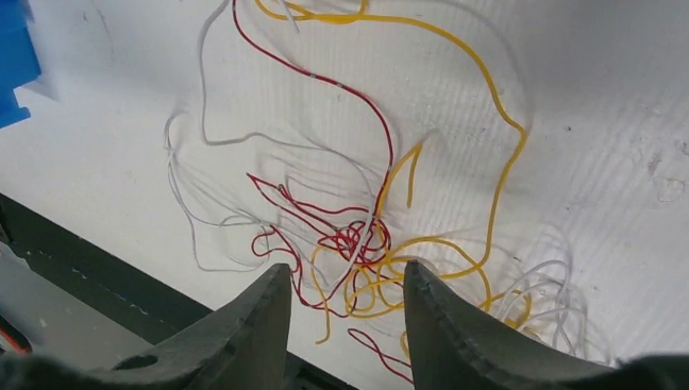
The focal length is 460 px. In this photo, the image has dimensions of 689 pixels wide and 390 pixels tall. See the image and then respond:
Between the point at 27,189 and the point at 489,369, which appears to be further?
the point at 27,189

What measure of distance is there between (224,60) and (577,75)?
0.559 ft

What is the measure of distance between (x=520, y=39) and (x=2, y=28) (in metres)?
0.311

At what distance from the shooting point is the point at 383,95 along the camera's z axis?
0.211m

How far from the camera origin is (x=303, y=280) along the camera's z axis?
312 millimetres

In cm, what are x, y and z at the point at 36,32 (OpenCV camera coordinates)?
(-20.8, -11.0, 31.6)

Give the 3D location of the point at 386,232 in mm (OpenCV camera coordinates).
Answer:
(23, 21, 252)

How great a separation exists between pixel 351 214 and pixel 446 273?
0.061m

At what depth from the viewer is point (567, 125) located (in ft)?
0.583

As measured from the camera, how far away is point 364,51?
0.205 meters

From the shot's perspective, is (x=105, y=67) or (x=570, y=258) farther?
(x=105, y=67)

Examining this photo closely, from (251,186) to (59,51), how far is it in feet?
0.542

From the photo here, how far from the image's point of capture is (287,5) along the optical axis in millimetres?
212

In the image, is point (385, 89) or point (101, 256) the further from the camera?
point (101, 256)

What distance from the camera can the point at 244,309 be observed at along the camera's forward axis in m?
0.100

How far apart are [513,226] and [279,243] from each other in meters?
0.154

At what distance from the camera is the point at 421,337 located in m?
0.106

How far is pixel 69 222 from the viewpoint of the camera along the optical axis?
45.1cm

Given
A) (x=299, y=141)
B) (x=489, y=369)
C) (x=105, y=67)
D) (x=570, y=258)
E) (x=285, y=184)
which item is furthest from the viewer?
(x=105, y=67)

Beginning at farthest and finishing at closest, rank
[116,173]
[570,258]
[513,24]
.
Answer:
[116,173], [570,258], [513,24]

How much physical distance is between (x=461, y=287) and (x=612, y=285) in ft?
0.239

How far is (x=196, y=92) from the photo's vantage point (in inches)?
10.61

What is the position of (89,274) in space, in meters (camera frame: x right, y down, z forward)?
(-0.278, 0.087, 0.498)
